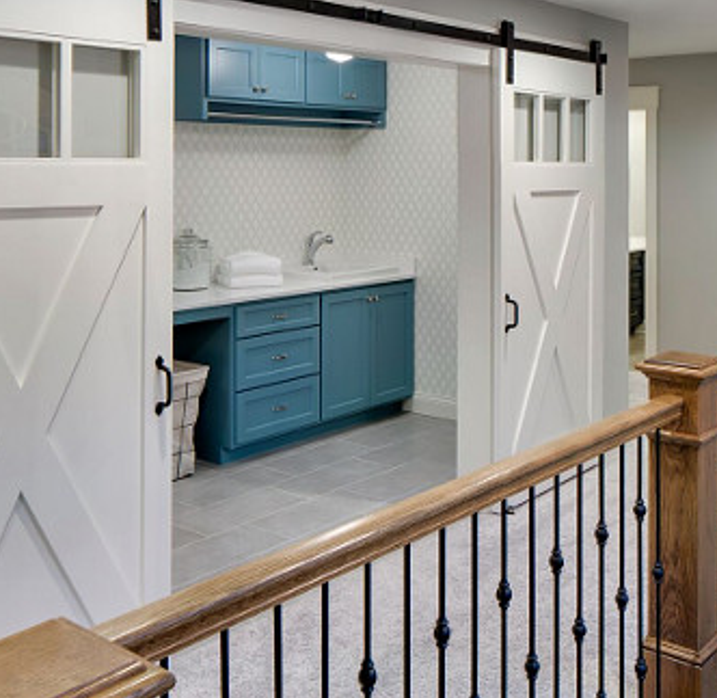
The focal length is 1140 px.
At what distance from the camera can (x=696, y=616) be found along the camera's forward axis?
2.70m

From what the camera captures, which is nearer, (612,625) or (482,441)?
(612,625)

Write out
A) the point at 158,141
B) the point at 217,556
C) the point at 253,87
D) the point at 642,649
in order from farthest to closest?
the point at 253,87
the point at 217,556
the point at 158,141
the point at 642,649

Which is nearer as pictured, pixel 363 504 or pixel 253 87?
pixel 363 504

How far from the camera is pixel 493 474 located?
2.00 m

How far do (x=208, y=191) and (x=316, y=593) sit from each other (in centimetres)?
332

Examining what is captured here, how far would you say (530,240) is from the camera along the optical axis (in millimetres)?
4849

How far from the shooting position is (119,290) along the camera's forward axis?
320 cm

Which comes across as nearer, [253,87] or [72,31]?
[72,31]

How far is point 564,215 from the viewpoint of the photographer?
5.10 metres

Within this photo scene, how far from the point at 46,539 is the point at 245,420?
300cm

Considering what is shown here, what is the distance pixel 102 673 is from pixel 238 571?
0.48 meters

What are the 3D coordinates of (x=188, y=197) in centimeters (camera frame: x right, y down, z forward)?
(-95, -85, 654)

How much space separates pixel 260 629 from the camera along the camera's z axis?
3.72 metres

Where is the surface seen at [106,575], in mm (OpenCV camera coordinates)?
(-701, 637, 3225)

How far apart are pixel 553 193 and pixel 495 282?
601mm

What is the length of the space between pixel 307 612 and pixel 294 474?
192cm

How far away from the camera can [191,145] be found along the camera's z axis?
651 cm

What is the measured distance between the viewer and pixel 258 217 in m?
7.00

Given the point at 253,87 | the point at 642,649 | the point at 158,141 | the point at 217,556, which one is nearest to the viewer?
the point at 642,649

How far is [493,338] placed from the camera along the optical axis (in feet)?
15.4

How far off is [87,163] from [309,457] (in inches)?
129

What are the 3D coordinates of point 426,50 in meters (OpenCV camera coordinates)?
(0.26, -1.11, 4.29)
